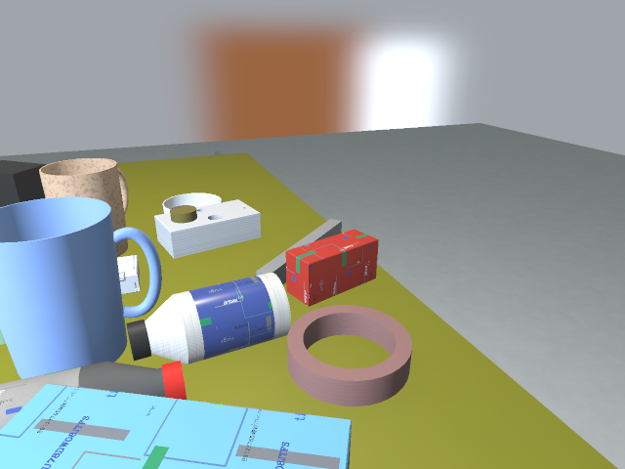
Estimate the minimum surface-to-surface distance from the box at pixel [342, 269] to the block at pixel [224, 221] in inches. 6 inches
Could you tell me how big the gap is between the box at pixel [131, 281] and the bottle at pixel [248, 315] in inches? 4 inches
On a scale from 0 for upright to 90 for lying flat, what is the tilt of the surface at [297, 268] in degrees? 0 deg
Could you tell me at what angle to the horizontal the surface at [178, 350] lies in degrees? 85 deg
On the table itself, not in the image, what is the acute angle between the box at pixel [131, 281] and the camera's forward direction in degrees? 20 deg
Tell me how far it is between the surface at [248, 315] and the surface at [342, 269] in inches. 5 inches
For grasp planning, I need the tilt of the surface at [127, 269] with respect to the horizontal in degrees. 0 deg
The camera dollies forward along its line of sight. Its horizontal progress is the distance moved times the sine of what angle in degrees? 67 deg
